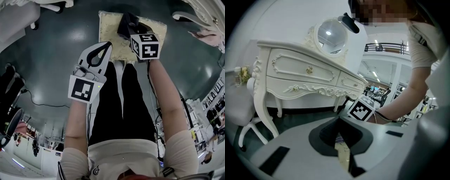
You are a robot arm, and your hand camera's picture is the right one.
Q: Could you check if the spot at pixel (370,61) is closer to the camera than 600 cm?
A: Yes
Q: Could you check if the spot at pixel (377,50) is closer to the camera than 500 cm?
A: Yes
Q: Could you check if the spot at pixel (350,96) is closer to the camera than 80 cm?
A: Yes
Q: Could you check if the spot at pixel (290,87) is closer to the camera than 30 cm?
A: Yes
